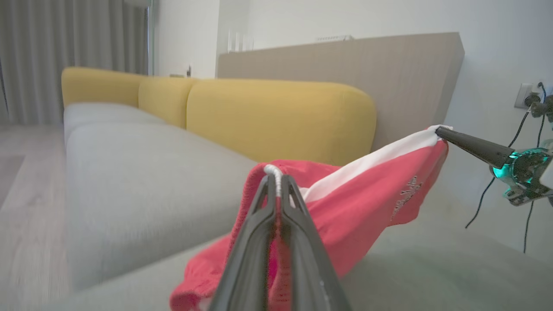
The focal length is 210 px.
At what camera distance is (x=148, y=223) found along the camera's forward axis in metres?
0.391

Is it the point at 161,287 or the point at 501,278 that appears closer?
the point at 161,287

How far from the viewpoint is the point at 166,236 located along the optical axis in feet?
1.309

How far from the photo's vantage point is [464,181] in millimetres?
871

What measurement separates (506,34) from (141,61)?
3.552 m

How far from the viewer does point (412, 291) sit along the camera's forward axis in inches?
9.94

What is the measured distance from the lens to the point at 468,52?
0.818 m

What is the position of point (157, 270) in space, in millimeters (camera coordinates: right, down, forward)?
(-150, 134, 263)

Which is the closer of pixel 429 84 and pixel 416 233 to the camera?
pixel 416 233

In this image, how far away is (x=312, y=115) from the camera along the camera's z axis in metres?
0.704

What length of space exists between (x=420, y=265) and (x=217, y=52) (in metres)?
1.805

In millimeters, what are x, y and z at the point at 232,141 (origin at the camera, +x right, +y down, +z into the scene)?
(-216, -115, 1035)

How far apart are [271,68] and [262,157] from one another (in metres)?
0.659

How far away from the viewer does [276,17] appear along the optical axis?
59.68 inches

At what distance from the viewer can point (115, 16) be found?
2.491 m

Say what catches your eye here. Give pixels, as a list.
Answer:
- white cord (273, 169)
- red garment (354, 203)

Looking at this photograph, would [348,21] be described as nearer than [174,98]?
Yes

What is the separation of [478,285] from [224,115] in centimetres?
104.9
